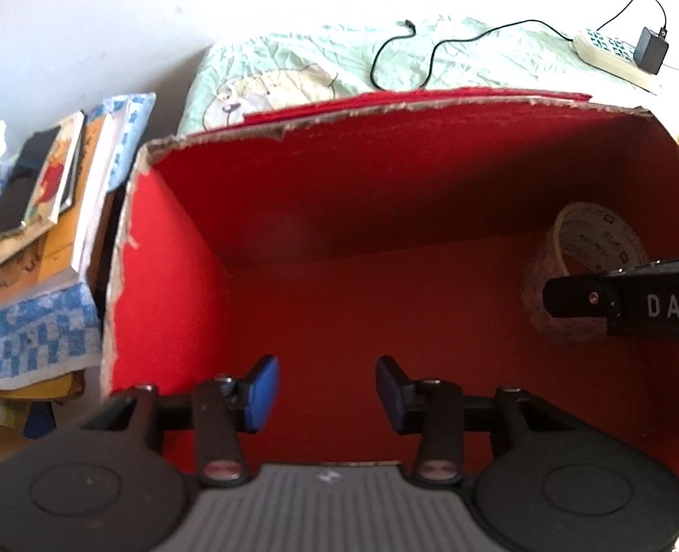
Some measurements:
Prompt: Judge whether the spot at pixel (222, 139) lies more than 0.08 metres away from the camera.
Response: Yes.

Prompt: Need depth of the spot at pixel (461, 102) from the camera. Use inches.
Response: Around 5.8 inches.

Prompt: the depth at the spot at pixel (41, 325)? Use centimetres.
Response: Around 26.4 centimetres.

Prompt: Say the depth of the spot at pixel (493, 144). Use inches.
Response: Around 6.8 inches.

